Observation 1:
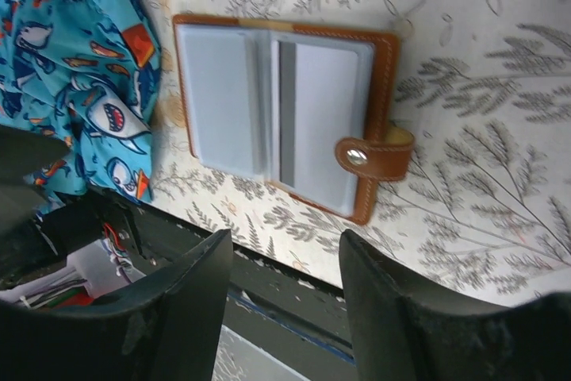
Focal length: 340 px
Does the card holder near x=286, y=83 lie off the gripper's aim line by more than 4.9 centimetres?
No
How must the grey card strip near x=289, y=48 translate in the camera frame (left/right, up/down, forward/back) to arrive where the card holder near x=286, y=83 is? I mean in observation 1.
Left 0.1 centimetres, down 1.6 centimetres, forward 1.0 centimetres
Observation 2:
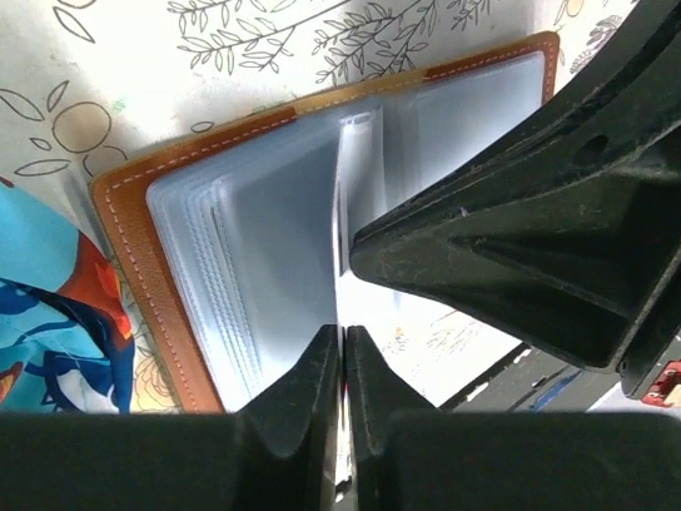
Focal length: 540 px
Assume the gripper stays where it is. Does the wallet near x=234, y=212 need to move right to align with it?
Yes
